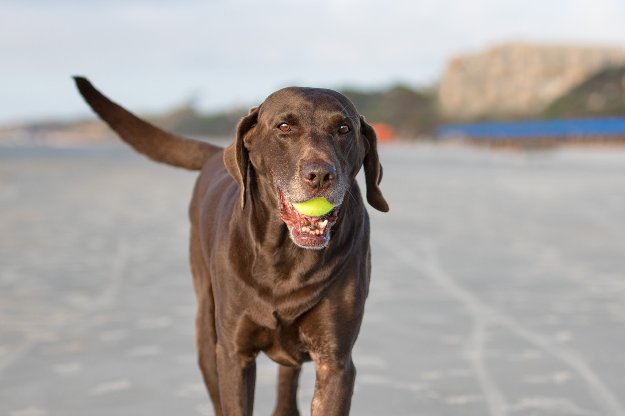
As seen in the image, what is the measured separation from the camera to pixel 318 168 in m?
3.10

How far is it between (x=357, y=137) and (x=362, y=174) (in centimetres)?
2434

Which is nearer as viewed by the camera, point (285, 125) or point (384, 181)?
point (285, 125)

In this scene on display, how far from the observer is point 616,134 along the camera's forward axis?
1783 inches

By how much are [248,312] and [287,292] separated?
20cm

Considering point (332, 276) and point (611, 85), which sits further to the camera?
point (611, 85)

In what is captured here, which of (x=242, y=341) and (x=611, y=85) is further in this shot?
(x=611, y=85)

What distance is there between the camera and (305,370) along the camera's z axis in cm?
524

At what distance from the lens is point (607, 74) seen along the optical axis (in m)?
77.8

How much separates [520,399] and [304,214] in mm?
2090

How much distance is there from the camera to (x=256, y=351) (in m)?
3.53

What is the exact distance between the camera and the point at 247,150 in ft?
11.8

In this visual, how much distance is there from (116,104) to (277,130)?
1.96 m

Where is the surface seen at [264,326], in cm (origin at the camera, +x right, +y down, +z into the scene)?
(-21, 53, 339)

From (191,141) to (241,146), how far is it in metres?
1.59

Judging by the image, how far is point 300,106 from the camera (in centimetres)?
332

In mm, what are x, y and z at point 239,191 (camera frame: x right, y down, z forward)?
(-357, -83, 3744)

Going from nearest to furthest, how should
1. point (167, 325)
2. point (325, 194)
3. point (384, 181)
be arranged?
point (325, 194), point (167, 325), point (384, 181)

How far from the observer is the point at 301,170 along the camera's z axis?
3.18m

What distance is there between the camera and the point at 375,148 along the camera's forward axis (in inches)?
143

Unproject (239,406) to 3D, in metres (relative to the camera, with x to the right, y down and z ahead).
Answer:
(-0.33, 0.90, 3.44)

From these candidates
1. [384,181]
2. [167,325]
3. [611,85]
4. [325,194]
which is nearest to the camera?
[325,194]

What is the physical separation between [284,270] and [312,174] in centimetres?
55
